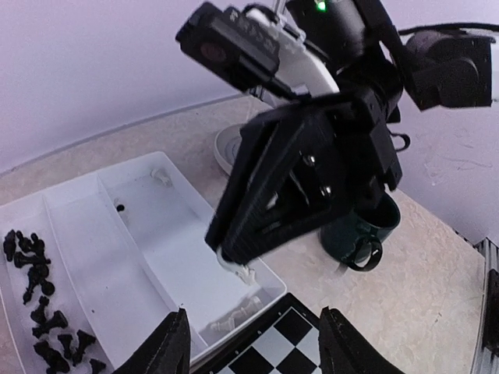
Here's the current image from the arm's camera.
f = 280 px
Input: teleop check: sideways distance from claw to the white tray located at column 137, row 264? Answer in a sentence.
Output: The off-center distance of the white tray from the gripper centerline is 5.0 inches left.
Input: In the gripper's own coordinates, how far up or down is the black square located at column 293, row 326 from its approach axis? Answer in a sentence.
Output: Aligning the fingers with the black square located at column 293, row 326, as seen in the wrist camera, takes a vertical move of 6.1 inches down.
Input: remaining gripper advance to the dark green mug? Answer in a sentence.
Output: Projected onto the approach axis, the distance from the fingertips to the dark green mug comes to 7.9 inches.
Input: how far away is the white tray from the camera in this shot
Answer in a sentence.
Output: The depth at the white tray is 11.3 inches.
Input: Robot self-check: advance 2 inches in gripper direction; still short of the black square located at column 293, row 326? Yes or no?
Output: Yes.
Input: What's the left-right separation from the fingertips to the dark green mug? Answer in a sentence.
Output: The TCP must translate sideways to align with the dark green mug, by 5.1 inches right.
Input: Is the gripper more to the left than the black square located at column 293, row 326 is? Yes or no?
Output: Yes.
